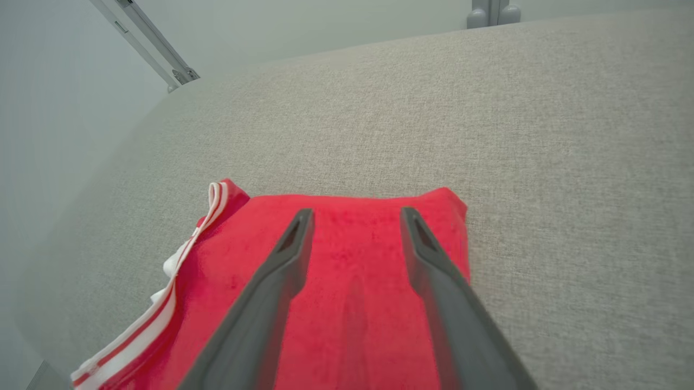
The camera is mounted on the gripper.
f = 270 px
Please tell me the depth of the spot at pixel (305, 73) as seen from the camera. Give it in cm.

36.4 centimetres.

Please tell me the depth of the spot at pixel (290, 91) as seen from the camera. Give it in cm.

34.2 centimetres.

Please tell me the depth of the spot at pixel (394, 78) as seen from the camera. Give it in cm.

28.5 centimetres.

Please tell me the depth of the spot at pixel (309, 67) as seen from the camera. Give it in cm.

37.2 centimetres.

Please tell me the depth of the spot at pixel (70, 332) as seen from the camera. Give it in cm.

26.6 centimetres.

Please tell me the depth of the spot at pixel (116, 177) as seen from the camera. Give it in cm.

38.5 centimetres.

